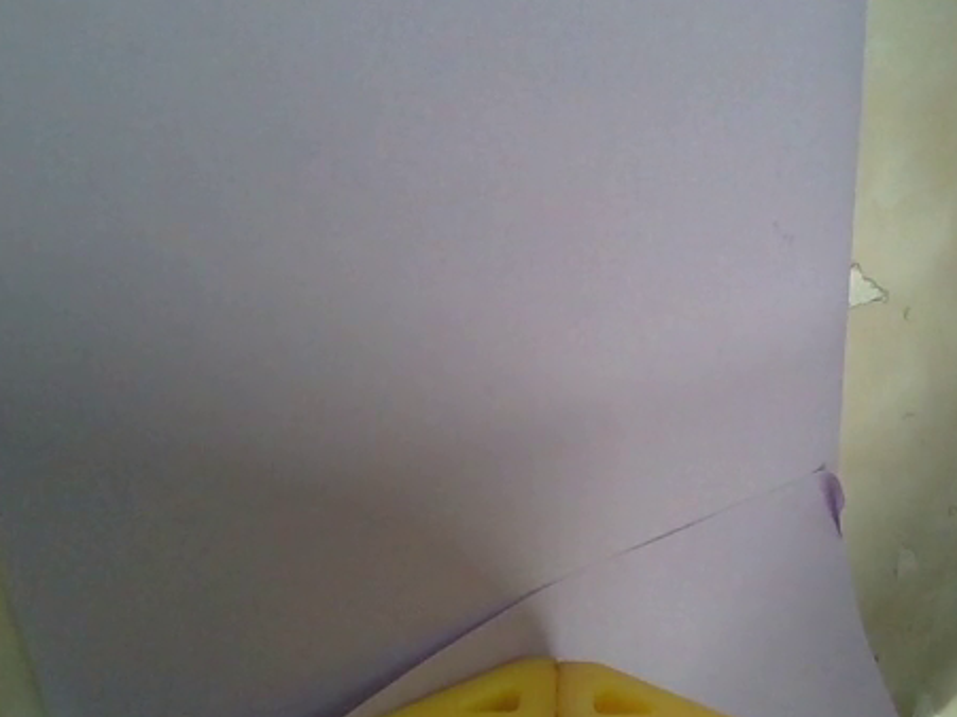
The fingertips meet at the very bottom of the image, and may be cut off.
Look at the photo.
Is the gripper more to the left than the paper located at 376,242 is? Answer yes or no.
No.

